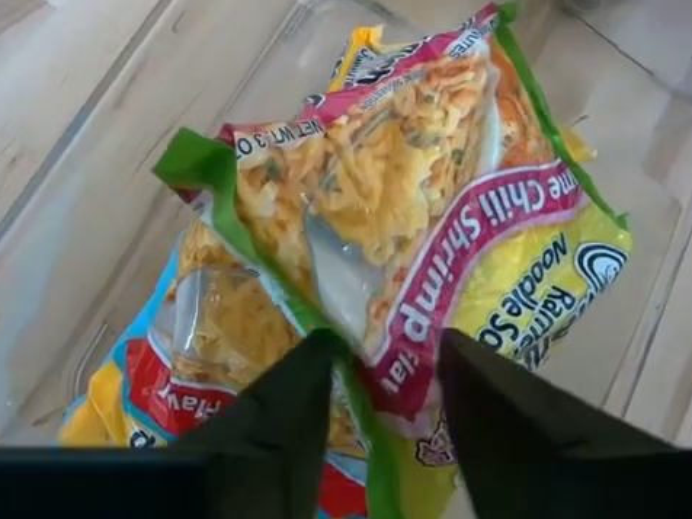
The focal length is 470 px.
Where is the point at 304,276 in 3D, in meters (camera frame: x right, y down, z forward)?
(-0.009, 0.004, 0.100)

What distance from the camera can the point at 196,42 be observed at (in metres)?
0.20

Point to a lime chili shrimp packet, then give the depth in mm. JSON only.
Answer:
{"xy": [460, 217], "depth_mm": 116}

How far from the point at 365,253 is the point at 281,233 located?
1.9cm

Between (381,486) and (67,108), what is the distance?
0.606 ft

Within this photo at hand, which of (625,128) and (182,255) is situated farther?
(625,128)

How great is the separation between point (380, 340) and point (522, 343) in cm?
4.4

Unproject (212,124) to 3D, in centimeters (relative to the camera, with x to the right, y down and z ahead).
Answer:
(-5.7, -5.8, 20.2)

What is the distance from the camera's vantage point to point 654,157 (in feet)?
0.84

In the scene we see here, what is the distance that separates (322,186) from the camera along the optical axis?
4.09 inches

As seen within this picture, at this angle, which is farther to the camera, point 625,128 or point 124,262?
point 625,128

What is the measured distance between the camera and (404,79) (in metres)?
0.12

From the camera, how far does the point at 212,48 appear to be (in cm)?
20.5

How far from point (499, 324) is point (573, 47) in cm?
20.1

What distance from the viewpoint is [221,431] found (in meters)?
0.06

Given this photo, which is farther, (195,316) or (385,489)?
(195,316)

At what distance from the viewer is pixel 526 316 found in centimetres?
12.4

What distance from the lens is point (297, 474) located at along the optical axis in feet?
0.21
